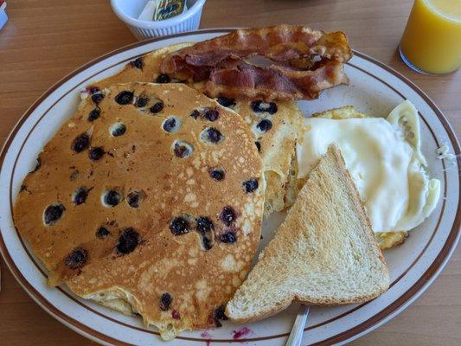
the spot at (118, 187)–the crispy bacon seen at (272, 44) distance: 166mm
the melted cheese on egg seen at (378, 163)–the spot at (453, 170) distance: 54mm
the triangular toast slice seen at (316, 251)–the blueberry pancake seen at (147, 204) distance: 120mm
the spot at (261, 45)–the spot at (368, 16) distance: 129mm
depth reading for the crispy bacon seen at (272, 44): 516mm
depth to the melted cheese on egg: 481mm
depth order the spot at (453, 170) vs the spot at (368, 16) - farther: the spot at (368, 16)
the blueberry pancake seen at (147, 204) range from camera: 453mm
